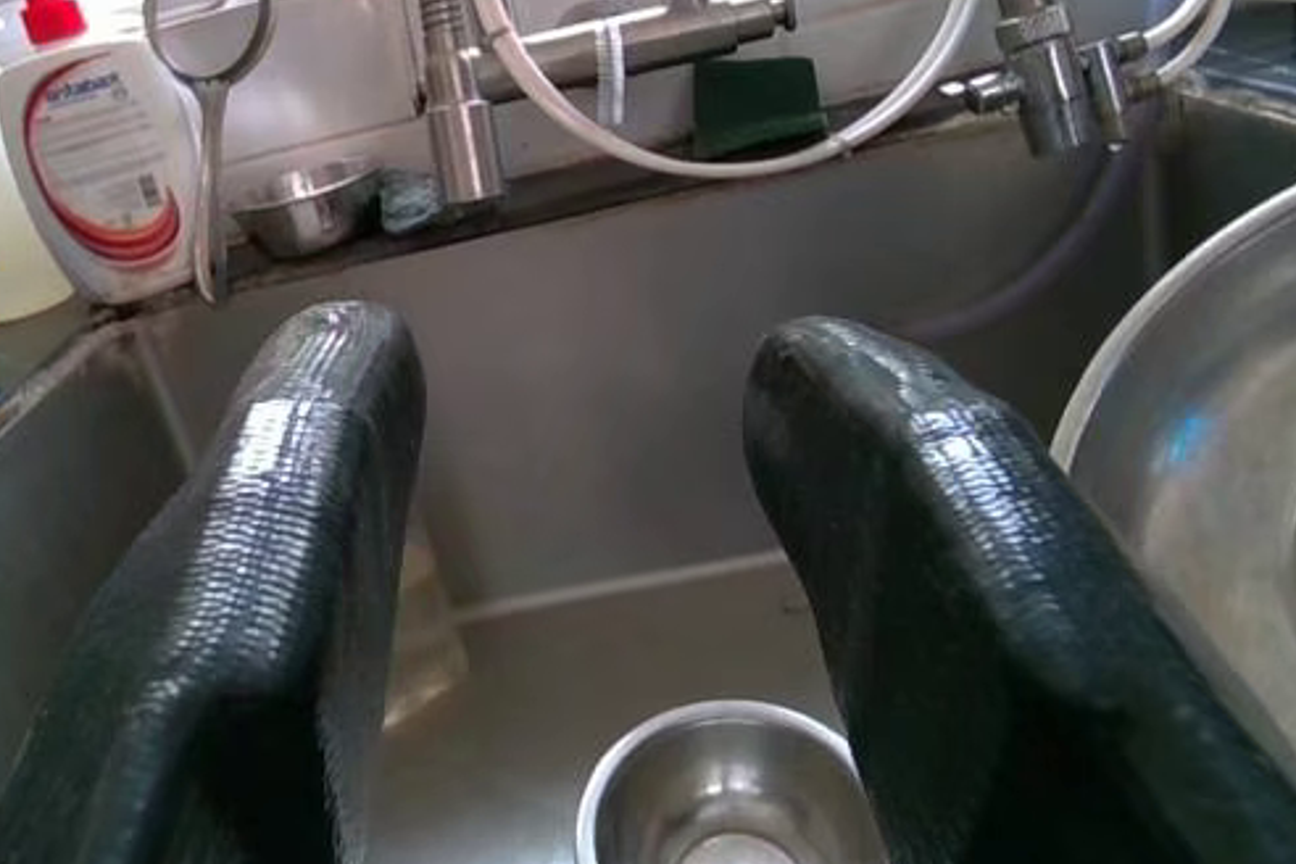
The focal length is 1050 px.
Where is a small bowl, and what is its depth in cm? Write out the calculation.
Location: (309, 212)
Edges: (243, 229), (375, 191)
Size in pixels = √((375 − 243)² + (229 − 191)²) = 137 px
Physical size ≈ 6.9 cm
Distance = focal length × physical size ÷ size in pixels = 1050 × 6.9 ÷ 137 = 52.9 cm
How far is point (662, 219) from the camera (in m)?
0.506
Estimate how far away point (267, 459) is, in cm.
6.7
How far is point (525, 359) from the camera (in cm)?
53.1
